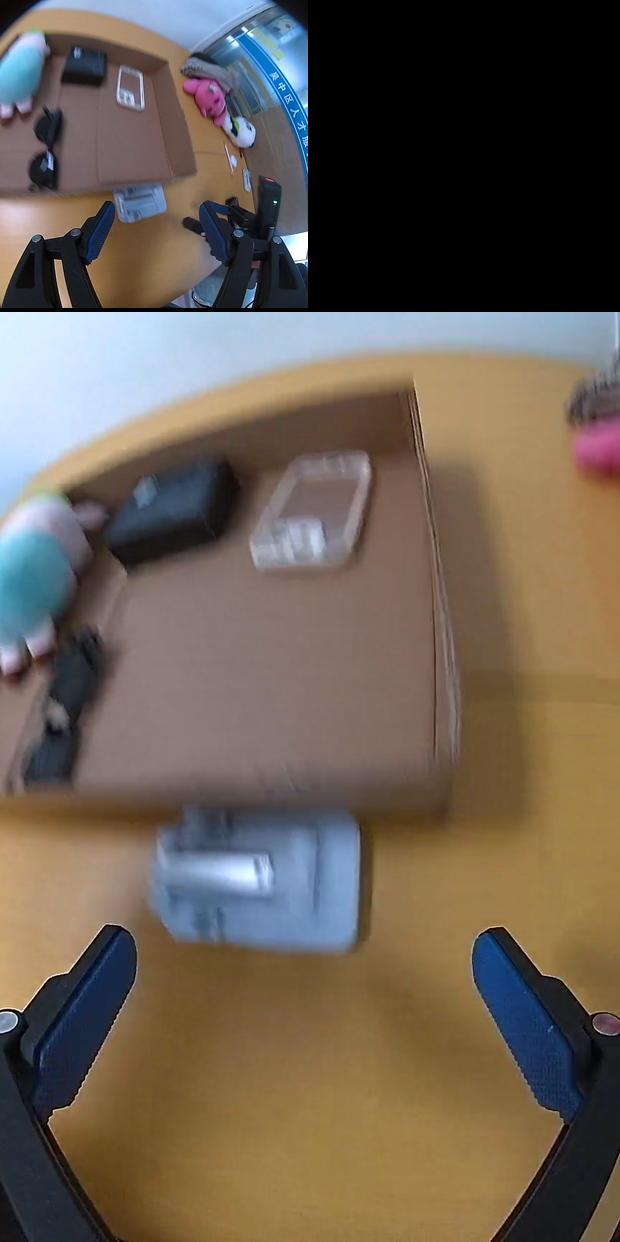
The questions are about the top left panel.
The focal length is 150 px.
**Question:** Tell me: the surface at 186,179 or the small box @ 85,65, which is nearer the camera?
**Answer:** small box @ 85,65

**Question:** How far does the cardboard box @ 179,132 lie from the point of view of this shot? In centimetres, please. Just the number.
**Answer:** 32

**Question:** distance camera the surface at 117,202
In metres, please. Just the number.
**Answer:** 0.24

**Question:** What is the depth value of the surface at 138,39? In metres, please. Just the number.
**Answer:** 0.50

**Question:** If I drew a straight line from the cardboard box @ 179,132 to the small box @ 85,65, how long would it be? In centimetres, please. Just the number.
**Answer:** 26

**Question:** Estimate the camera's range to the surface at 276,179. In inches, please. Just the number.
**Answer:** 21

